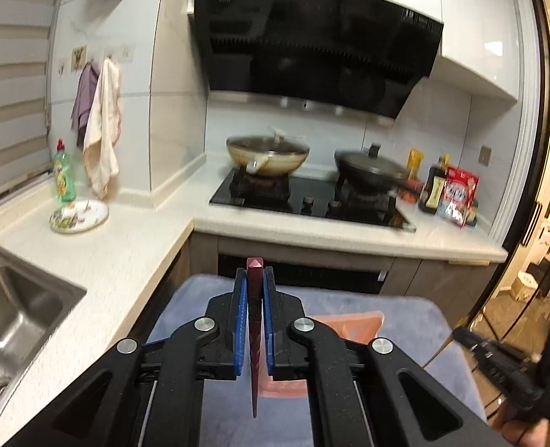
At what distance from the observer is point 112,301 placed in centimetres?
39.4

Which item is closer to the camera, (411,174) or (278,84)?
(278,84)

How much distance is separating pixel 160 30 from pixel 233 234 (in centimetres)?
65.2

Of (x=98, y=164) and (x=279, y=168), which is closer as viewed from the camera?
(x=98, y=164)

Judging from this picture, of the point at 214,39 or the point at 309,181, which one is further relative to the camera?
the point at 309,181

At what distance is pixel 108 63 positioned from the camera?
1.651 ft

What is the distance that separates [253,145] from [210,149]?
0.44 m

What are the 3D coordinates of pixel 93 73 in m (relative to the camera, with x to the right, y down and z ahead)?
(-0.536, -0.444, 0.512)

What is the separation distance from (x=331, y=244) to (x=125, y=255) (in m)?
0.57

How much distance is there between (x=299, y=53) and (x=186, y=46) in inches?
17.15

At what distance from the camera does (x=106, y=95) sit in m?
0.54

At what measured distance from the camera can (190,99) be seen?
883 millimetres

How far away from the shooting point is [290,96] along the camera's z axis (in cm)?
102.3

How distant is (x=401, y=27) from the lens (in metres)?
0.59

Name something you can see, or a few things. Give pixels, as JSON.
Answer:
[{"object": "dark red chopstick", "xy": [254, 337]}]

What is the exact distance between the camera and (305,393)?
0.36m

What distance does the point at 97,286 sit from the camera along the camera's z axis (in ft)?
1.35

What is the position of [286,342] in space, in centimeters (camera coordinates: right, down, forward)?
(0.4, 3.6, 7.1)
